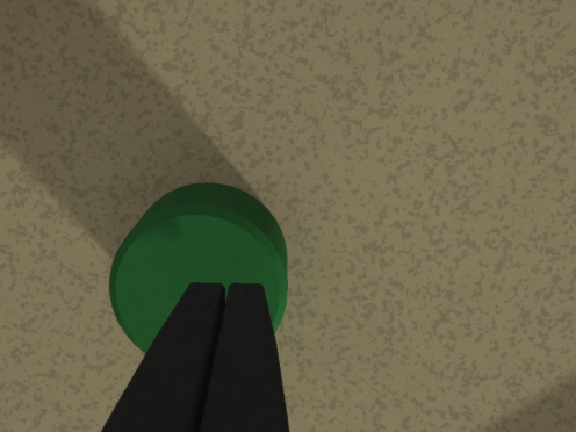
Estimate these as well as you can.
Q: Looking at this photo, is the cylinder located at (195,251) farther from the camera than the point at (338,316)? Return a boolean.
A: False
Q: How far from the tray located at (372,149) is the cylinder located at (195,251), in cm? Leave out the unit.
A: 4.1
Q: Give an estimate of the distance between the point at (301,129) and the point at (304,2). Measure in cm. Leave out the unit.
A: 2.3
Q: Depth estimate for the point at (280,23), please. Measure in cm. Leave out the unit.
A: 12.4
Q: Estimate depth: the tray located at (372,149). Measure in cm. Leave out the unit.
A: 13.0
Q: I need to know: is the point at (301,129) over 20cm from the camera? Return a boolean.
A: False
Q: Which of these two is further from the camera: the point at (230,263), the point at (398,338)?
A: point at (398,338)
